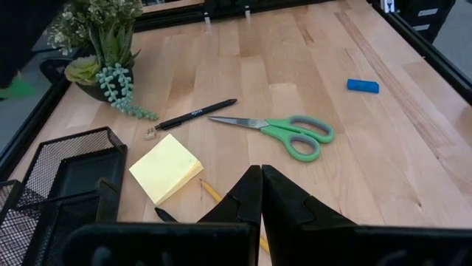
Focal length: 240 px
Prompt: to get to the yellow pencil located at (205,185), which way does the gripper go and how far on each axis
A rough figure will do. Write numbers in words.
Response: left by five centimetres, down by eleven centimetres and forward by eighteen centimetres

Prompt: Report the distance the scissors lies ahead of the fingertips along the gripper's heading. A rough figure will do. Write numbers in words.
Response: twenty-four centimetres

Prompt: How far apart sideways are the gripper tips and the scissors, and in what direction? A rough figure will do. Write numbers in words.
Response: right by five centimetres

